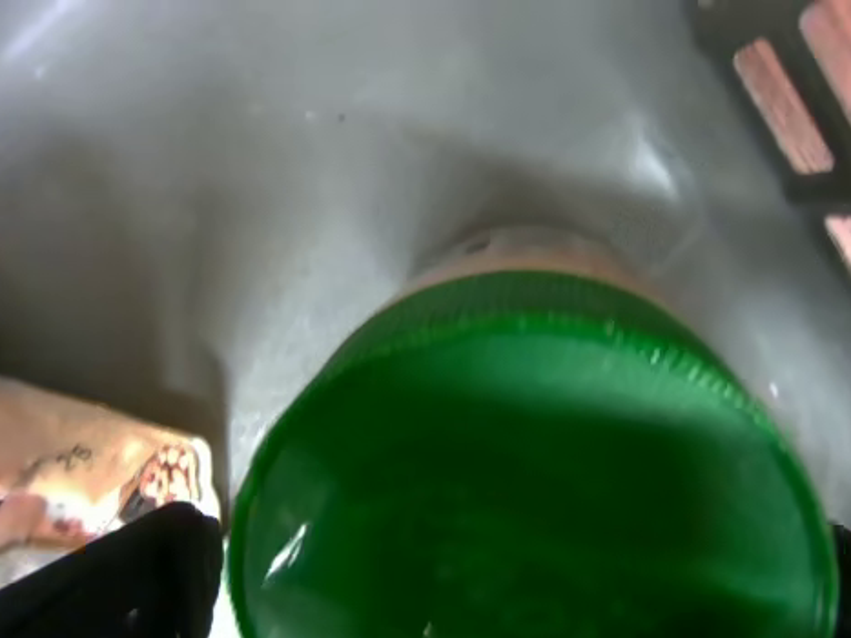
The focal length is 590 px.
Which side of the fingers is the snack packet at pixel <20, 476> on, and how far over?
left by 9.3 centimetres

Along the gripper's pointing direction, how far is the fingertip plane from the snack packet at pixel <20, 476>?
2.0 centimetres

